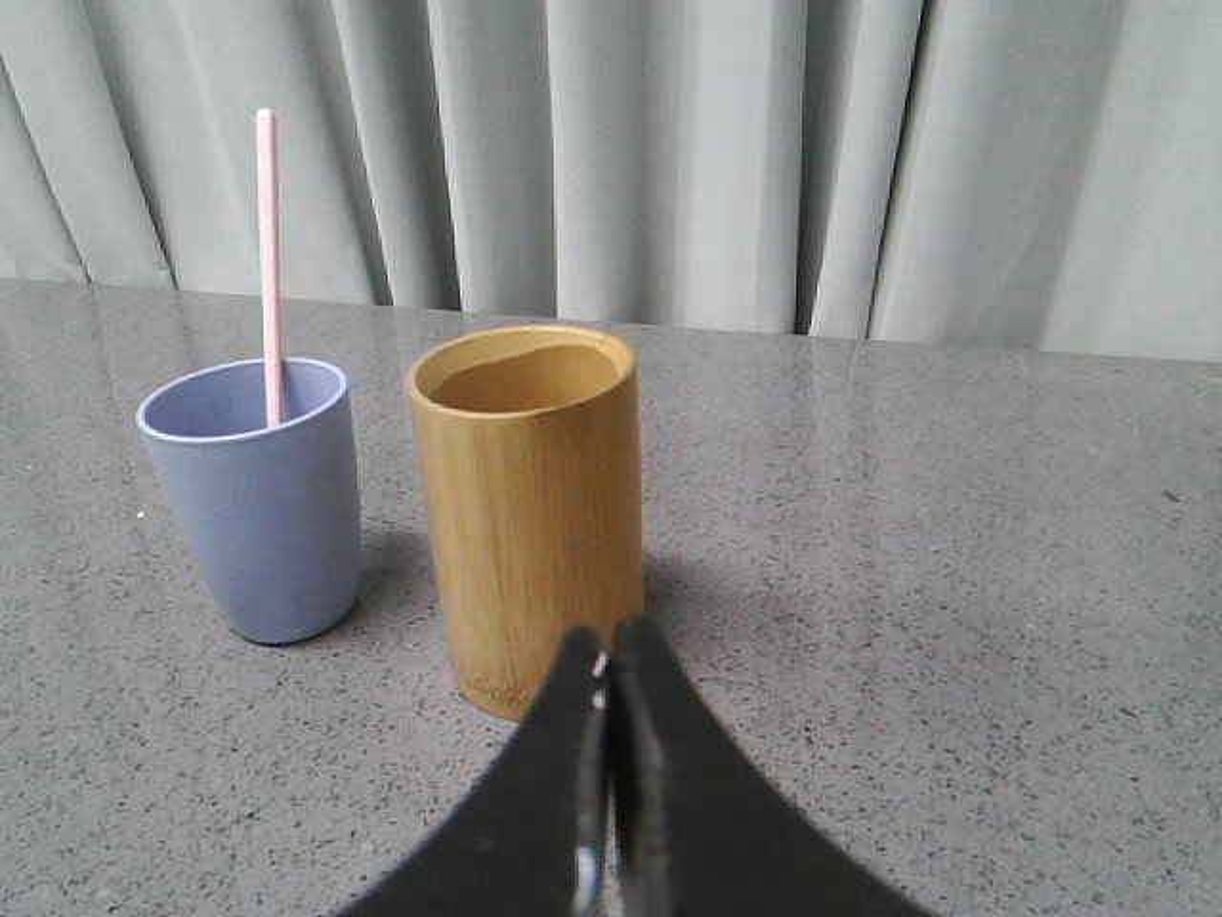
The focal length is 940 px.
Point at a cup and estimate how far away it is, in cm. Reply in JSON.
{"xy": [264, 505], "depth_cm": 35.5}
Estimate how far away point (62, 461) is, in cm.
55.8
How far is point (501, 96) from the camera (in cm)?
71.0
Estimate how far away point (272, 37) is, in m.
0.708
